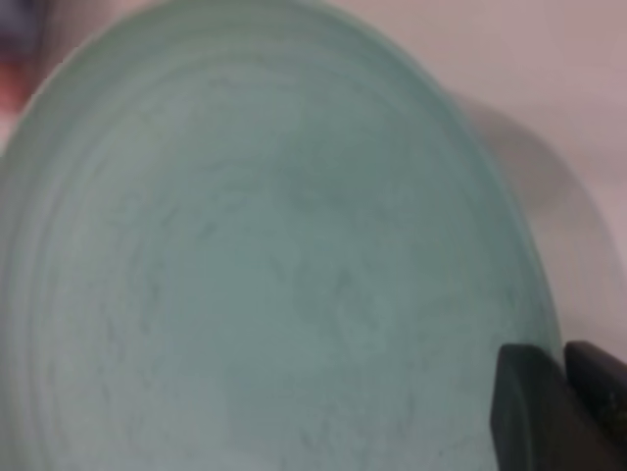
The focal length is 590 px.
### Which is closer to the camera if you compare the spot at pixel (618,100) and the spot at pixel (557,437)?
the spot at pixel (557,437)

### I'd like the distance from the camera to the spot at pixel (595,454). Measure in cm. Don't use digits.
nine centimetres

### Is the distance from the camera to the spot at pixel (85,214) smaller than the distance from the camera to the spot at pixel (431,38)?
yes

### How far away does the spot at pixel (462,105) sit from the point where this was shot, in cm? Don't use digits.
twenty-two centimetres

### What's the range from the camera to the spot at pixel (511,58), in cm? Don't use digits.
twenty-one centimetres

### Give the 3D distance separating the spot at pixel (85,214) and the spot at pixel (511,58). Measure in cm. Don't use digits.
fifteen centimetres

